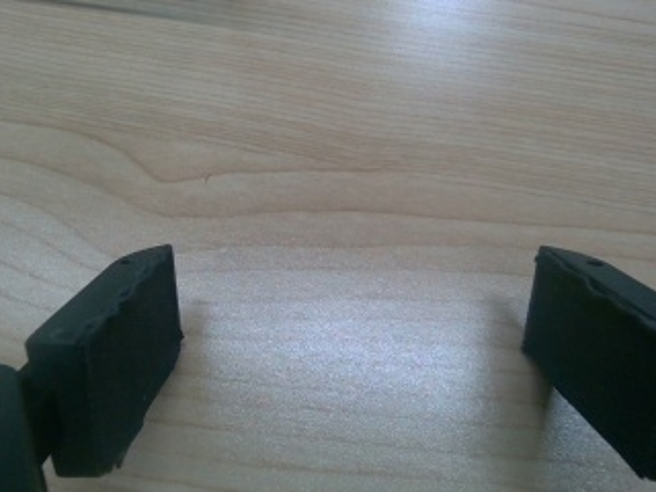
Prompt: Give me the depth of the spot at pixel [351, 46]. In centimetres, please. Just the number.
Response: 15.1

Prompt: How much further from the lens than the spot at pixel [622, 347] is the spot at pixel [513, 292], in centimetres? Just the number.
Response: 4.4

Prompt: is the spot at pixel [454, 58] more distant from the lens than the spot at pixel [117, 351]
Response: Yes.

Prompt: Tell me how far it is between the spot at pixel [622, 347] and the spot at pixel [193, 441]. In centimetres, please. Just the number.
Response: 8.1

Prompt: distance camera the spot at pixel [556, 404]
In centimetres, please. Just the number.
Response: 9.9

